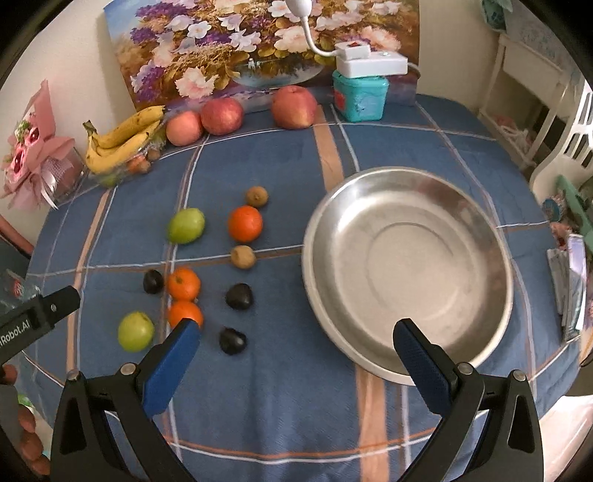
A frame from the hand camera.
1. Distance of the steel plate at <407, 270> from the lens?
22.2 cm.
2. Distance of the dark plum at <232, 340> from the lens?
19.5 cm.
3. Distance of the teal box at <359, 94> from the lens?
28.0 cm.
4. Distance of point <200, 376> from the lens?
19.4 cm.
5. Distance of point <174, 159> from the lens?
33.4 cm.
